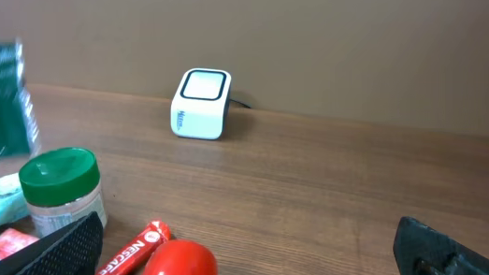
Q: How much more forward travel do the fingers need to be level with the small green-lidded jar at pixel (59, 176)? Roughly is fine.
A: 16 cm
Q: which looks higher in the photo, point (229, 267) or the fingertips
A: the fingertips
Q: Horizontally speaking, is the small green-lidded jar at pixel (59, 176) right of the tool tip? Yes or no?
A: no
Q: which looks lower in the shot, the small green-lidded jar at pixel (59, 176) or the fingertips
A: the fingertips
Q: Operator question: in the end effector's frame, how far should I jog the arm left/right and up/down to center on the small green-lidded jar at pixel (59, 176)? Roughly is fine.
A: 18 cm to the left; 9 cm down
